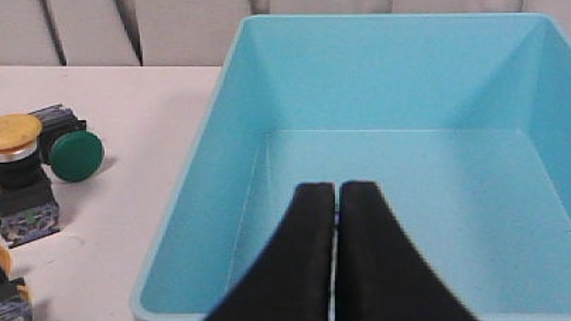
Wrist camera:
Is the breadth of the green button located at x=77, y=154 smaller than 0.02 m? Nope
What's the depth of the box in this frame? About 0.518 m
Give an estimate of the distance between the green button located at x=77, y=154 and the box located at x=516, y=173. About 0.323 m
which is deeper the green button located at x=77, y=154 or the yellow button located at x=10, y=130 The green button
